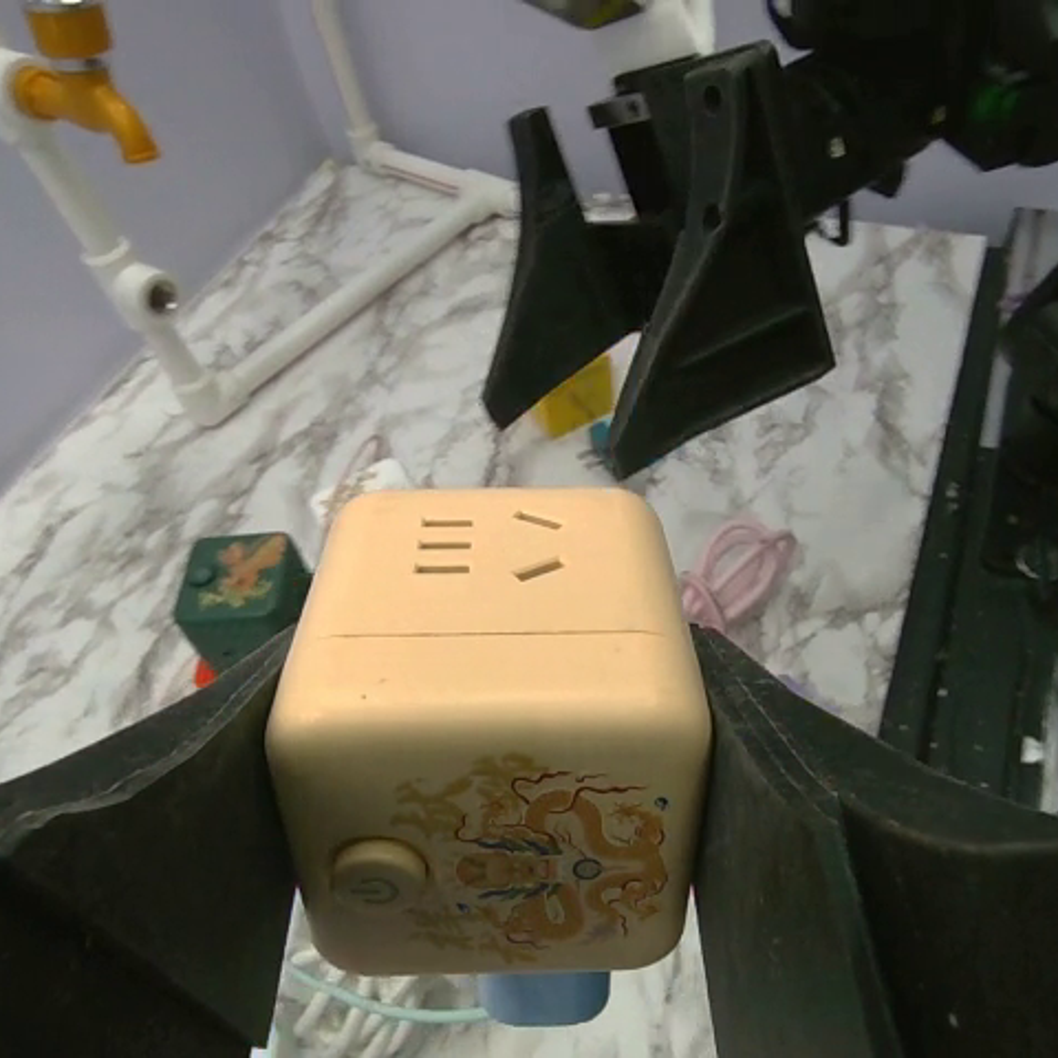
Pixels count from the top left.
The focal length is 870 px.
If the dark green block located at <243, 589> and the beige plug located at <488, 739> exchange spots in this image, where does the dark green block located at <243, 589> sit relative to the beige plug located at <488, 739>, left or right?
right
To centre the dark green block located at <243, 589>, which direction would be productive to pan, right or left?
left
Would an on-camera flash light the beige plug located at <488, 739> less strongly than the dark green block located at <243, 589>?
no
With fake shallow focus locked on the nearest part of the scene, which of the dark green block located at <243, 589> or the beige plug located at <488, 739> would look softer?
the dark green block
